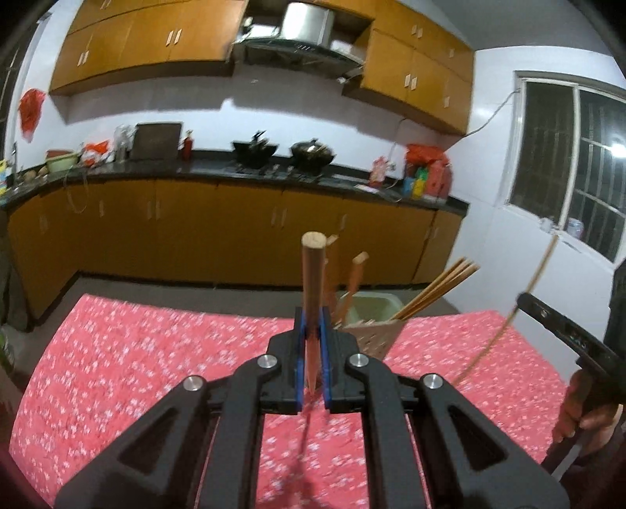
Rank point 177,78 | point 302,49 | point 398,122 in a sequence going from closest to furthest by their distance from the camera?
point 302,49 → point 177,78 → point 398,122

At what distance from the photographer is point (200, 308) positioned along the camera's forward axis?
4.324 ft

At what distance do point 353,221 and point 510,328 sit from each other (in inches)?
44.68

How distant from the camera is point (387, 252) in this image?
1.715m

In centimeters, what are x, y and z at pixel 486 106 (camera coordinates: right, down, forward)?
(151.6, -129.8, 136.8)

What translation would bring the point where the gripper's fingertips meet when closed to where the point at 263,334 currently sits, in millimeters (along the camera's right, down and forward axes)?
(-90, 112, 294)

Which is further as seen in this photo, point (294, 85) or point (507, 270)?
point (294, 85)

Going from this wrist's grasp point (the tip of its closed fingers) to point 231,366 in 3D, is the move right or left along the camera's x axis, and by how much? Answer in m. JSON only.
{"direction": "left", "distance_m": 0.130}

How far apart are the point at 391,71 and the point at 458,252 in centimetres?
158.1

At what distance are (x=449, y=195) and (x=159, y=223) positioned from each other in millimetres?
2330

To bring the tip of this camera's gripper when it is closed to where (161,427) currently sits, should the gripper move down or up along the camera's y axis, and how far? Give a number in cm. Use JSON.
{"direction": "down", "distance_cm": 1.6}

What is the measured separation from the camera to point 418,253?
1802mm

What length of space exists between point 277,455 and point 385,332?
8.79 inches

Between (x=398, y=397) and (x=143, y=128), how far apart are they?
81.54 inches

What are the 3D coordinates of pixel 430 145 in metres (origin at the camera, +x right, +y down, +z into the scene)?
(1.179, -1.092, 2.010)

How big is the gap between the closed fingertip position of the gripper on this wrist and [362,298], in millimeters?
231

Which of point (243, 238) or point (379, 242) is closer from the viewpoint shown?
point (243, 238)

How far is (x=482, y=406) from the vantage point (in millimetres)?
307

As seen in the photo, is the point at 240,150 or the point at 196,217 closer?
the point at 196,217

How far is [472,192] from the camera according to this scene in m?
1.676

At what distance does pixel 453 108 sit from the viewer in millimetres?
1511

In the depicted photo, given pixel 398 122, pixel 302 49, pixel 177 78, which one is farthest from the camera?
pixel 398 122

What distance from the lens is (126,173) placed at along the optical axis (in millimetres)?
1017

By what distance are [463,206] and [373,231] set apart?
957mm

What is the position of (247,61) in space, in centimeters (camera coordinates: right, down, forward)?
(-48.0, -142.9, 129.9)

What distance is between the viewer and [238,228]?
136.0 centimetres

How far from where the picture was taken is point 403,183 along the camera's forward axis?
202.2cm
